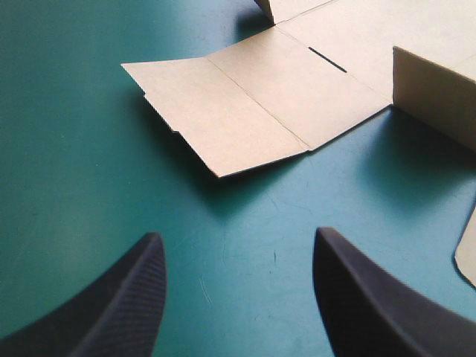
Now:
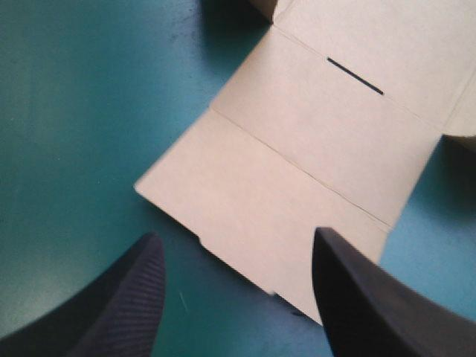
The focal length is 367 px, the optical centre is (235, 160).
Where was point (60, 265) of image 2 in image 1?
[80, 254]
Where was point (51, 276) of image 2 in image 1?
[69, 263]
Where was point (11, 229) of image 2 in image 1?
[39, 221]
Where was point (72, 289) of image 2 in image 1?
[88, 276]
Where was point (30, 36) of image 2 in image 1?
[87, 82]
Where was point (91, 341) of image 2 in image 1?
on the gripper
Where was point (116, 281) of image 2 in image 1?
on the gripper
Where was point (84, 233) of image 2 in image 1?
[108, 225]
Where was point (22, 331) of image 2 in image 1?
on the gripper
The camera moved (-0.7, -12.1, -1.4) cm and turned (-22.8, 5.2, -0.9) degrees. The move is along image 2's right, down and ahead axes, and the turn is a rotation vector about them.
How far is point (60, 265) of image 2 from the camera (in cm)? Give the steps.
Same point in image 1: (80, 254)
Lens distortion: small
Without the rotation = (80, 254) rotated by (22.8, -5.2, 0.9) degrees = (42, 104)
Parallax in y = 104 - 265 = -161 px
Pixels from centre = 104 - 160 = -56 px
Depth = (focal length * move down - pixels from centre * move ahead) / parallax = (367 * (-12.1) - (-56) * (-1.4)) / (-161) = (-4440.7 - 78.4) / (-161) = -4519.1 / (-161) = 28.1 cm
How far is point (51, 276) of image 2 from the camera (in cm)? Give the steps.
Same point in image 1: (69, 263)
Lens distortion: small
Without the rotation = (69, 263) rotated by (22.8, -5.2, 0.9) degrees = (32, 112)
Parallax in y = 112 - 276 = -164 px
Pixels from centre = 112 - 160 = -48 px
Depth = (focal length * move down - pixels from centre * move ahead) / parallax = (367 * (-12.1) - (-48) * (-1.4)) / (-164) = (-4440.7 - 67.2) / (-164) = -4507.9 / (-164) = 27.5 cm
